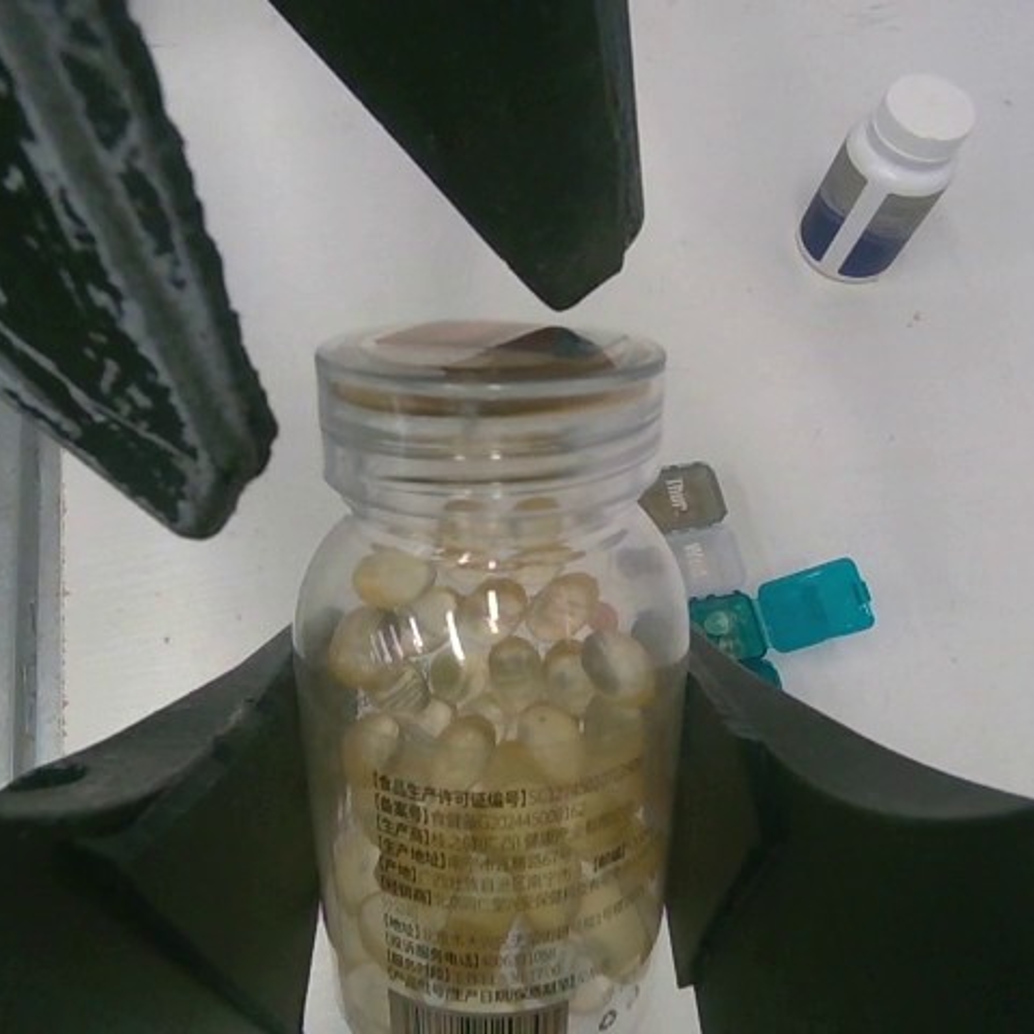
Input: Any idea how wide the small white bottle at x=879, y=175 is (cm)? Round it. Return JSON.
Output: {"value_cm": 5}
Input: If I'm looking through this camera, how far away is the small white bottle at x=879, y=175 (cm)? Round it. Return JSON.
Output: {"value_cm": 37}
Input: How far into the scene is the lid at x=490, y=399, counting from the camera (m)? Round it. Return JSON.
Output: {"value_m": 0.08}
